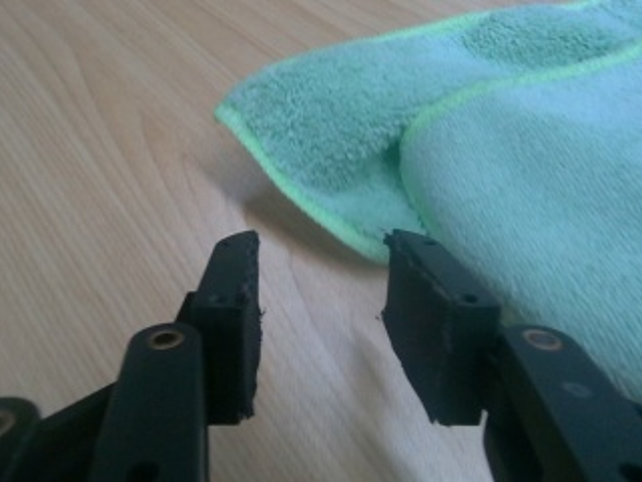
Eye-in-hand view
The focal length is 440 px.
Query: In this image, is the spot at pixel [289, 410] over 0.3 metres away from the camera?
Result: no
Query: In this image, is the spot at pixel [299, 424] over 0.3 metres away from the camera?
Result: no
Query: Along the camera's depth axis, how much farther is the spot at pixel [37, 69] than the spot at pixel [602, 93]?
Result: 0.048 metres
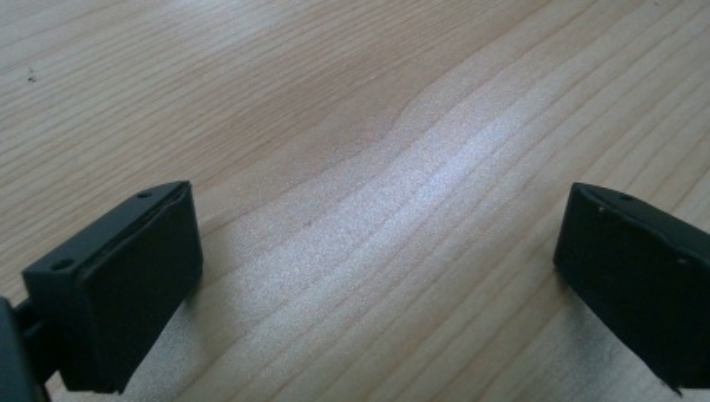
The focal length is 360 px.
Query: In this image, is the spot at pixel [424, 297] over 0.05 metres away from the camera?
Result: yes
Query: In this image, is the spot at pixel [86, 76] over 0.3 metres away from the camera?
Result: no
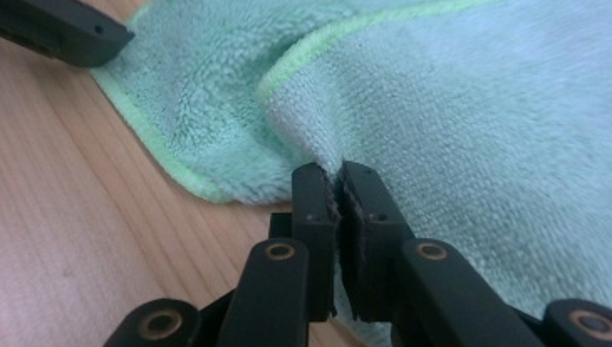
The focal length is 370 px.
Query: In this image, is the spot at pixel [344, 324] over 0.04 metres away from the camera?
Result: yes
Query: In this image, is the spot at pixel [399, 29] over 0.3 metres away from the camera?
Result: no
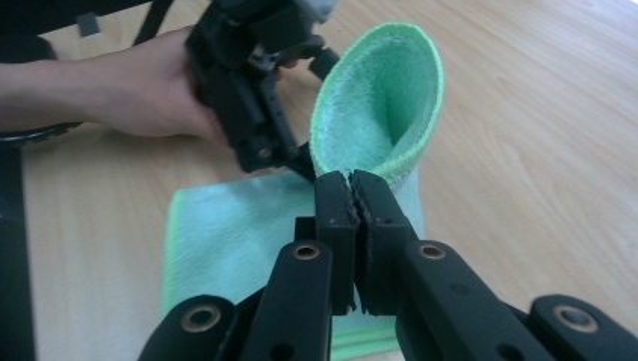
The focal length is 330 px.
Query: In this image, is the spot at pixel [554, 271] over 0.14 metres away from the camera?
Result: yes
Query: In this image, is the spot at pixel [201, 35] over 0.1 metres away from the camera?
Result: yes
